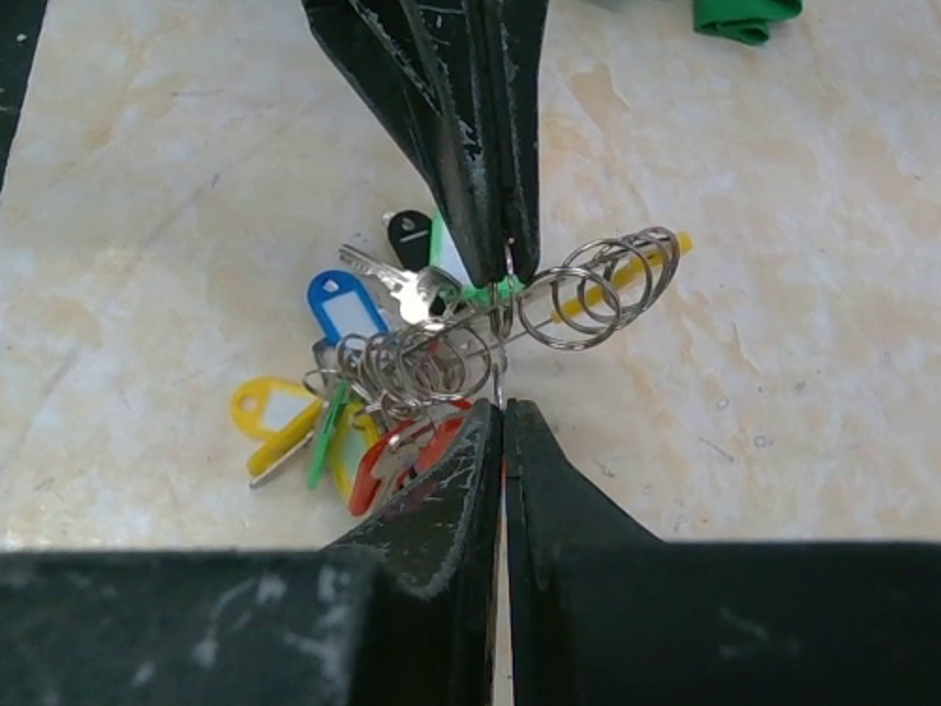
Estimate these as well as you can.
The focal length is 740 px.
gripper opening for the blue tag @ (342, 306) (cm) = 2.2
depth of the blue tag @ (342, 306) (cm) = 28.4
